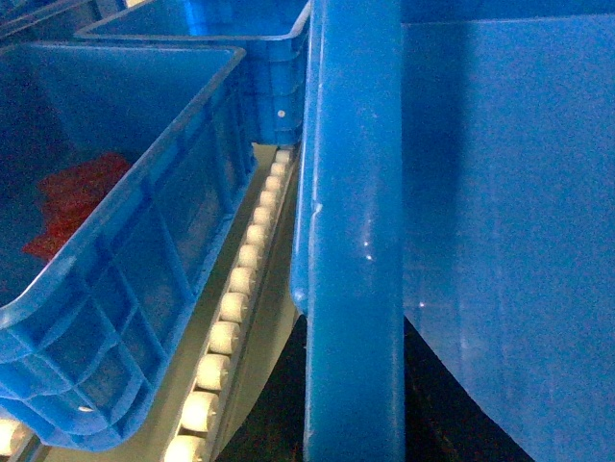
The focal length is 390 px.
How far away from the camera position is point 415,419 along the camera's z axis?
0.07 meters

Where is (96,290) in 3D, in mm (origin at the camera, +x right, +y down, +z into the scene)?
(-138, 33, 242)

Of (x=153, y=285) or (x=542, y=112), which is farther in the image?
(x=153, y=285)

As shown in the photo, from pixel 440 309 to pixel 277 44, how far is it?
0.42 m

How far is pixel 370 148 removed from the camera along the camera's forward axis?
0.07 meters

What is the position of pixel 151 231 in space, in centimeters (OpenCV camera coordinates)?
(-12.8, -0.5, 30.2)

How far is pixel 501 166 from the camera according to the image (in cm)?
23.0

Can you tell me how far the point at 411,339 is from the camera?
0.08 metres

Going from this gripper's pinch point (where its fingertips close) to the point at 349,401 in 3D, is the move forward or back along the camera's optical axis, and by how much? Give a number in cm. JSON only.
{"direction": "back", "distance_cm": 3.9}

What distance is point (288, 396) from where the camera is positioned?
0.232 feet

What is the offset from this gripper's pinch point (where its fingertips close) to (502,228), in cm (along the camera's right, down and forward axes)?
(9.7, -2.8, 11.8)

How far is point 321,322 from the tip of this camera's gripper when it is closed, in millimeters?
36

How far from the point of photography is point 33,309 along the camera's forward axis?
192 mm

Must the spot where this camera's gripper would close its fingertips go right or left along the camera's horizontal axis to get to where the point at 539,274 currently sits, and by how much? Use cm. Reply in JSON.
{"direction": "right", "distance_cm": 11.0}

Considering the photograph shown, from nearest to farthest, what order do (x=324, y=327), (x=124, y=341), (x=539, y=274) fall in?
(x=324, y=327) → (x=539, y=274) → (x=124, y=341)

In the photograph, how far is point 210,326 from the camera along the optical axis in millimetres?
389

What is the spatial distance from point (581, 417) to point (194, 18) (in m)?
0.97

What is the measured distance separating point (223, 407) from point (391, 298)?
12.35 inches

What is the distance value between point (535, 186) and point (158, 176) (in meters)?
0.27

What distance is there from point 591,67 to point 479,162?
0.09 meters

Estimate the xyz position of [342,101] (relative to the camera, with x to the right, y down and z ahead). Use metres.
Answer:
(0.005, -0.025, 0.072)

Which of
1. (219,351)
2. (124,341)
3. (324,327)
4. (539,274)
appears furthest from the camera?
(219,351)

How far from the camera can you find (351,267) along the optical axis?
2.58 inches

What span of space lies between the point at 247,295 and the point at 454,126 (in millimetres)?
271

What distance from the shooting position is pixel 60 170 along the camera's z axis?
57.3 cm

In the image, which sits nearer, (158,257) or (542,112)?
(542,112)
